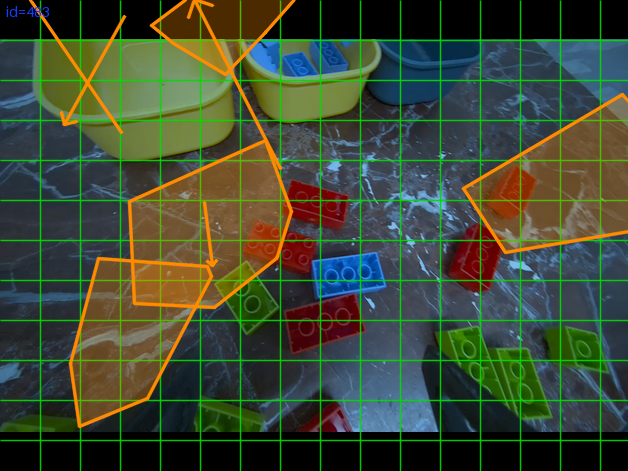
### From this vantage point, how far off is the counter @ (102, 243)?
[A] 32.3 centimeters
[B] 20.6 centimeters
[B]

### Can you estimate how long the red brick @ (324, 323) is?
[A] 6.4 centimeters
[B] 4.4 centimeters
[A]

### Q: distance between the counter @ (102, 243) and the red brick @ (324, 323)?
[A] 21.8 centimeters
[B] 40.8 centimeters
[A]

